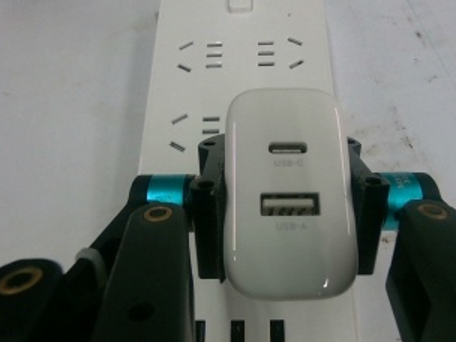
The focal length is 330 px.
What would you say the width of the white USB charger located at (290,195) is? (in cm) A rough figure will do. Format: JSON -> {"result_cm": 3}
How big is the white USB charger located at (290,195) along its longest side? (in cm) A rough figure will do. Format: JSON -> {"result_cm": 6}
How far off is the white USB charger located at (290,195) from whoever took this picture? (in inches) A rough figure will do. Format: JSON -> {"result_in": 4}
